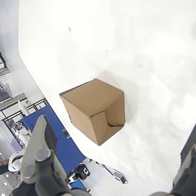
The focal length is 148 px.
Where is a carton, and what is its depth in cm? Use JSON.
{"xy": [91, 104], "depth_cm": 24.8}
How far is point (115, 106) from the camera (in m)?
0.263
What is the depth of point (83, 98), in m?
0.262
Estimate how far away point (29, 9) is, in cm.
35.8
